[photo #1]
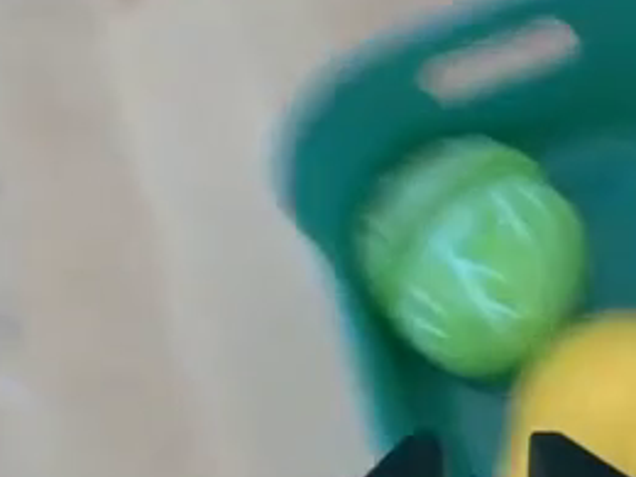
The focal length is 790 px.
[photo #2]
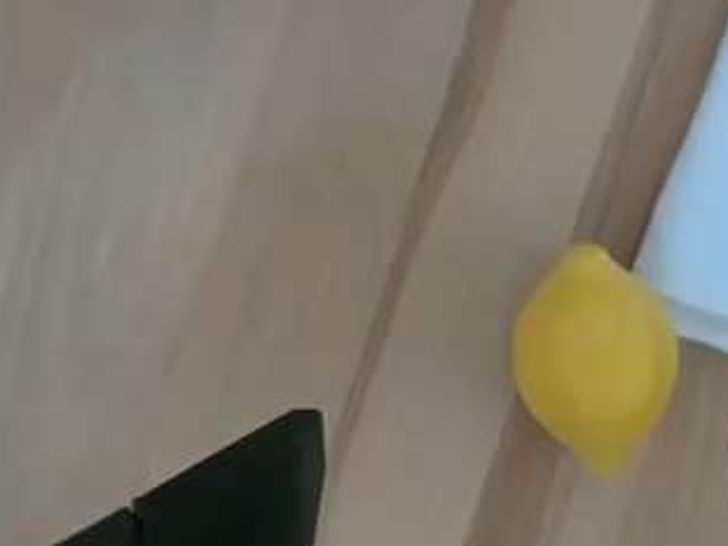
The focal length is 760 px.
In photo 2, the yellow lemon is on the right.
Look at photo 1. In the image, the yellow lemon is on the right.
